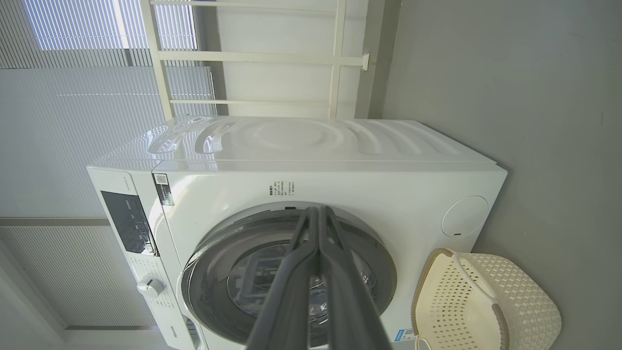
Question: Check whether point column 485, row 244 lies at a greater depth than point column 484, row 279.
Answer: Yes

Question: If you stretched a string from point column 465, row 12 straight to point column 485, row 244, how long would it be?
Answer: They're about 0.561 meters apart.

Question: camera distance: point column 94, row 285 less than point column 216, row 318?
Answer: No

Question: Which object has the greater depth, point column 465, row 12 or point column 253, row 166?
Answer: Point column 465, row 12 lies farther out.

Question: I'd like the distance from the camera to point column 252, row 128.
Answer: 0.590 meters.

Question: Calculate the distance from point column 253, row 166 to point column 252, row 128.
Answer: roughly 0.206 meters

